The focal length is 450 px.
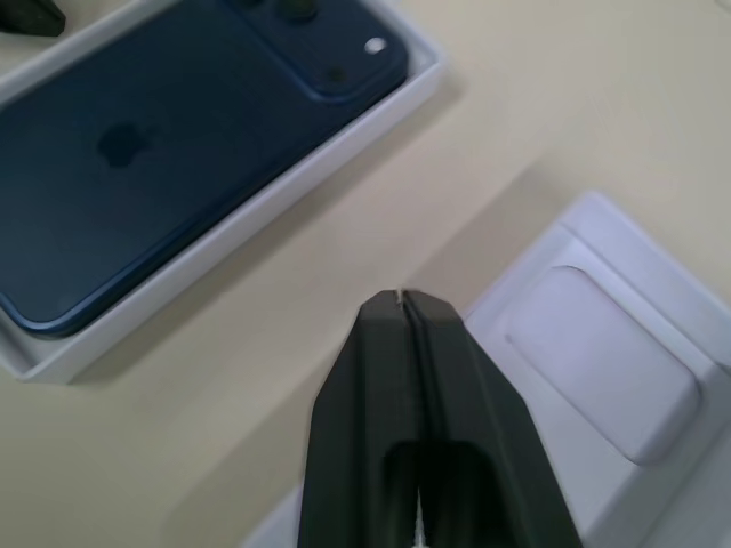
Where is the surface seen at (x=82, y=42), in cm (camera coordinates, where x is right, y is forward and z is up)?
(-10.4, 16.7, 8.7)

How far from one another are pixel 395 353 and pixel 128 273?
10.8 cm

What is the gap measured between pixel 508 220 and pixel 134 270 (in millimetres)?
133

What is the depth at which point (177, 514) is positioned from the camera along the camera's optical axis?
140 millimetres

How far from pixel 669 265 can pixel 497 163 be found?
74 millimetres

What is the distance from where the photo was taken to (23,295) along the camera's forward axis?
0.456ft

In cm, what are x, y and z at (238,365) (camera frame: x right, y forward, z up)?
(-4.1, 15.2, -3.1)

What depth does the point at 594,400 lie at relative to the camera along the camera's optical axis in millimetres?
152

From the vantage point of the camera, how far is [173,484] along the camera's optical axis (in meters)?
0.14

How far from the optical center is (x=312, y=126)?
161mm

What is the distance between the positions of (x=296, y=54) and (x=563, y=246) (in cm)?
12.3

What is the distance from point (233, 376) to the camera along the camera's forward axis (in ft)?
0.50

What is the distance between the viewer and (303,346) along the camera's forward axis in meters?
0.15

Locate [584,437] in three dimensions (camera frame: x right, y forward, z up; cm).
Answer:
(7.5, 14.9, -5.5)

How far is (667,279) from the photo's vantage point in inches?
6.46

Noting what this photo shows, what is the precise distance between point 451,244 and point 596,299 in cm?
5.5

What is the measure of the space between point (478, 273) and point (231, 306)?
0.09 metres

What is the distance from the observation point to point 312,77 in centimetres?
16.5
